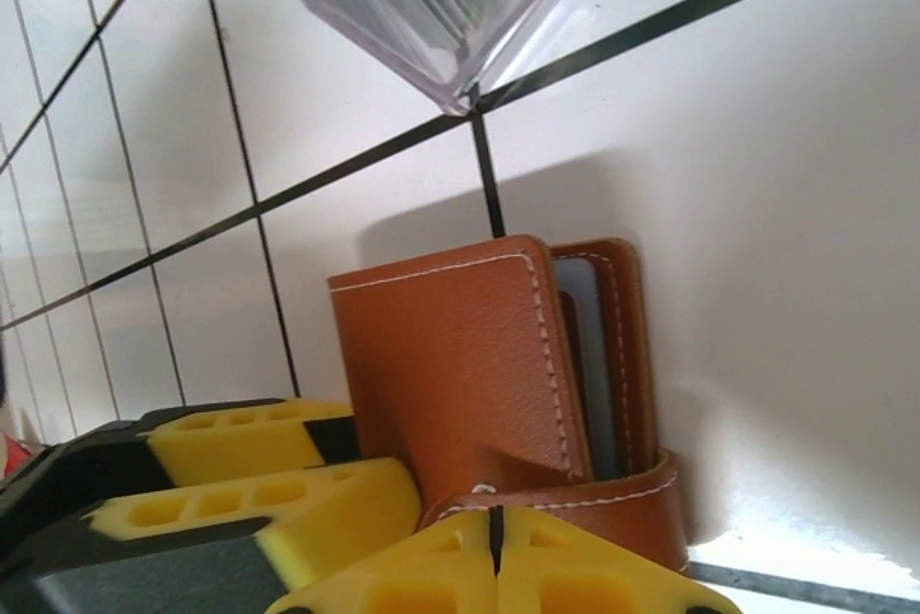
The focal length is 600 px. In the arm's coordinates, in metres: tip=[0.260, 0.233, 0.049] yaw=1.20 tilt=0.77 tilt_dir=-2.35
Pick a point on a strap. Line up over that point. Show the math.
Strap: at (607, 507)
Spot straight below the gripper: (565, 501)
Gap right in the image ≈ 0.008 m
Gap up in the image ≈ 0.000 m
Image right, in the arm's axes = (cos(yaw), sin(yaw)) = (cos(1.20), sin(1.20)) = (0.362, 0.932)
Image up, in the arm's axes = (-sin(yaw), cos(yaw)) = (-0.932, 0.362)
Move = gap right × image right + gap up × image up = 0.008 × (0.362, 0.932) + 0.000 × (-0.932, 0.362) = (0.003, 0.007) m
New position = tip + move = (0.260, 0.233) + (0.003, 0.007) = (0.263, 0.240) m
Distance to move = √(0.003² + 0.007²) = 0.008 m
Lined up before moving (within 0.02 m)? 0.008 < 0.02, so yes
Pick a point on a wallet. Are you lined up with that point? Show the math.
Wallet: at (440, 363)
Spot straight below the gripper: (565, 501)
Gap right in the image ≈ -0.031 m
Gap up in the image ≈ 0.020 m
Image right, in the arm's axes = (cos(yaw), sin(yaw)) = (cos(1.20), sin(1.20)) = (0.362, 0.932)
Image up, in the arm's axes = (-sin(yaw), cos(yaw)) = (-0.932, 0.362)
Move = gap right × image right + gap up × image up = -0.031 × (0.362, 0.932) + 0.020 × (-0.932, 0.362) = (-0.030, -0.022) m
New position = tip + move = (0.260, 0.233) + (-0.030, -0.022) = (0.230, 0.211) m
Distance to move = √((-0.030)² + (-0.022)²) = 0.037 m
Lined up (within 0.02 m)? 0.037 ≥ 0.02, so no
